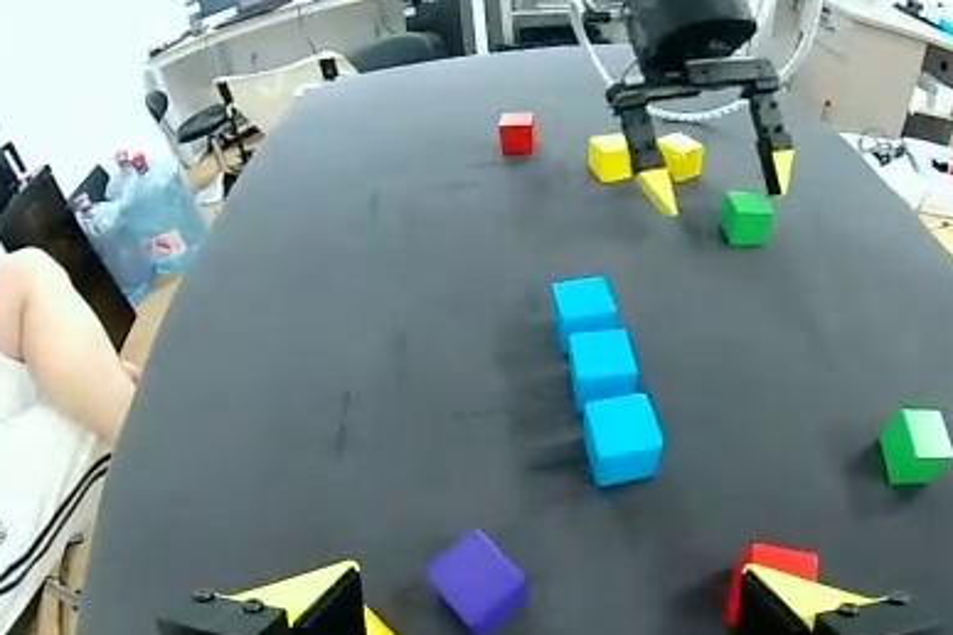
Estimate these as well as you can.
Moving the red cube at x=515, y=126 over to the green cube at x=914, y=444 requires a horizontal shift in the frame to the right.
As the camera sees it, getting the blue cube at x=626, y=444 to the purple cube at x=483, y=587 takes a move of 6.0 cm left, 5.2 cm down and 3.7 cm back.
The green cube at x=914, y=444 is the target; the vertical direction the purple cube at x=483, y=587 needs to travel in the image is up.
the depth move for the green cube at x=914, y=444 to reach the red cube at x=515, y=126, relative to the camera, is farther
Considering only the image's vertical axis, the way the red cube at x=515, y=126 lies from the green cube at x=914, y=444 is up.
